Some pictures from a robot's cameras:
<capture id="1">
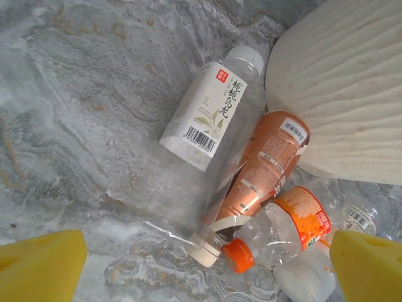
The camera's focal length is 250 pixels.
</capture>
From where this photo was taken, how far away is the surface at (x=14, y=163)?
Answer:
The surface at (x=14, y=163) sits about 181 mm away.
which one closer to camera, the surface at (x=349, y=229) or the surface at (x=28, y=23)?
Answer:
That would be the surface at (x=28, y=23).
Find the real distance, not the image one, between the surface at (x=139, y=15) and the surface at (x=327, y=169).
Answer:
Roughly 260 mm.
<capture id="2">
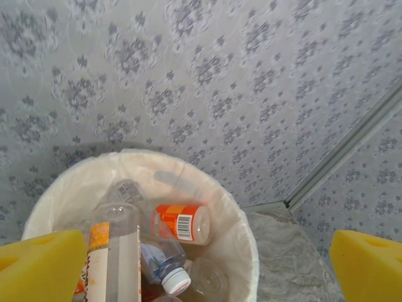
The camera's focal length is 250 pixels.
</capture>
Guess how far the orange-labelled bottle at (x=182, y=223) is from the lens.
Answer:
Maybe 367 mm.
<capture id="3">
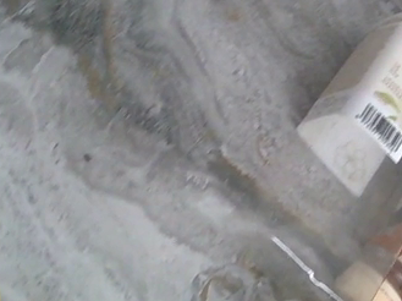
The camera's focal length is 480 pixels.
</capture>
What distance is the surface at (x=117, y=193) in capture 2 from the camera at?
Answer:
Its depth is about 381 mm.
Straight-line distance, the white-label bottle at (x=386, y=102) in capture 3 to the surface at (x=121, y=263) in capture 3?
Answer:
Close to 146 mm.
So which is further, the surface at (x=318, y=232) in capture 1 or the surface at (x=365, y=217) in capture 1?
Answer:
My answer is the surface at (x=365, y=217) in capture 1.
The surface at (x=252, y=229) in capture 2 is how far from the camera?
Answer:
743 mm from the camera.
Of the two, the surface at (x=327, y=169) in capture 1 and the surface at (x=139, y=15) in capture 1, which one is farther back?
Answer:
The more distant is the surface at (x=327, y=169) in capture 1.
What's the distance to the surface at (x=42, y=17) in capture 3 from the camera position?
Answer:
Looks like 221 mm.
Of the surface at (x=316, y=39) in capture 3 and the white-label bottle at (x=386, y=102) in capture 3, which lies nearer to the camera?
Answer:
The white-label bottle at (x=386, y=102) in capture 3 is closer.
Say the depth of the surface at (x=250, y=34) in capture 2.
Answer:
I'd estimate 360 mm.
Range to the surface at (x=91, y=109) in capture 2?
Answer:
The camera is 349 mm from the surface at (x=91, y=109) in capture 2.
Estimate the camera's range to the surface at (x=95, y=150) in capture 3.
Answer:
Somewhere near 225 mm.
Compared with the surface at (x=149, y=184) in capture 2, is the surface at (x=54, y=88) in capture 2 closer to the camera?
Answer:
yep
